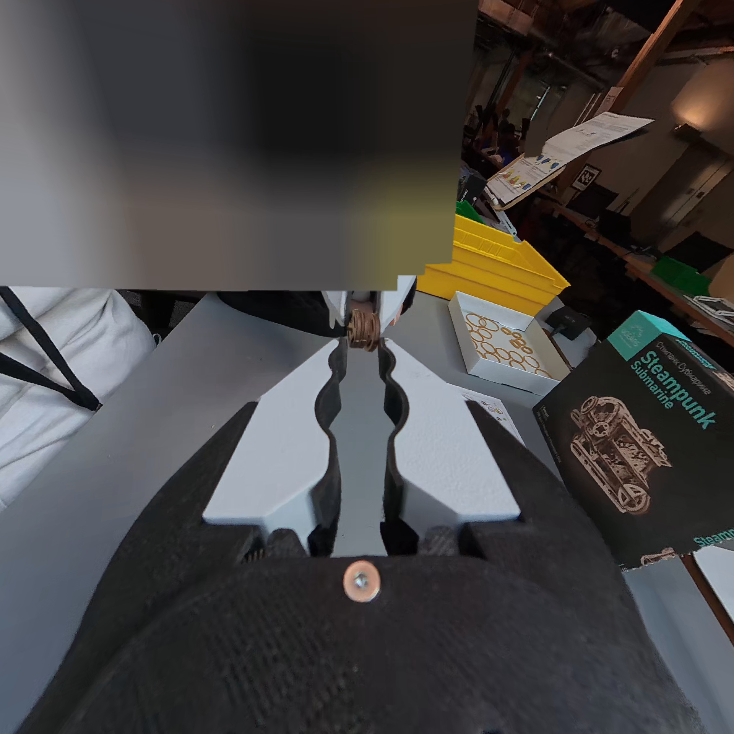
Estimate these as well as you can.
The real-world distance between the black model box at x=643, y=429 and the spot at pixel x=703, y=14 is approximately 7210 mm.
In the real scene, the spot at pixel x=79, y=446 and the spot at pixel x=479, y=129 are separated by 6491 mm, point to point.
The camera is separated from the black model box at x=643, y=429 by 283 mm.
From the viewpoint of this photo, the spot at pixel x=479, y=129 is 4991 mm away.
Between the spot at pixel x=561, y=398 and the spot at pixel x=297, y=392, the lens is nearest to the spot at pixel x=297, y=392.
